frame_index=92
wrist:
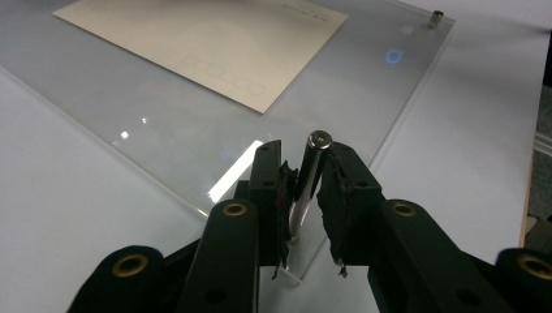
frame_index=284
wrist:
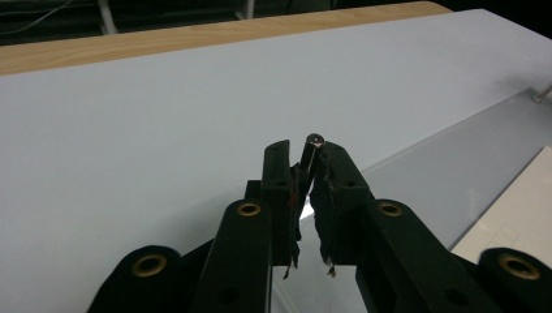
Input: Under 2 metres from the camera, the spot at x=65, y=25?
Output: Yes
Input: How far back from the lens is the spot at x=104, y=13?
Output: Around 1.307 metres
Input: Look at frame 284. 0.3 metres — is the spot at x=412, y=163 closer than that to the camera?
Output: Yes
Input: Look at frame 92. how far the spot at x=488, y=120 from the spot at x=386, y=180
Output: Around 0.091 metres
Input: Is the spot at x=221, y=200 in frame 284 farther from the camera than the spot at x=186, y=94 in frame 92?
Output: No
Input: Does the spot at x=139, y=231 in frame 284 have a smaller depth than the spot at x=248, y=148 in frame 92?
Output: Yes
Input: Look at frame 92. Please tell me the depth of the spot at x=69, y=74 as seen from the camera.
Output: Around 0.175 metres
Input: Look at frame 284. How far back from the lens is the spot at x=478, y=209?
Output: Around 0.171 metres
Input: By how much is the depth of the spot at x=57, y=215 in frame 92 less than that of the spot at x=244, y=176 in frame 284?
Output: 0.039 metres
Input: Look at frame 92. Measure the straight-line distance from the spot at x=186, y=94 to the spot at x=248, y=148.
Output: Around 0.056 metres
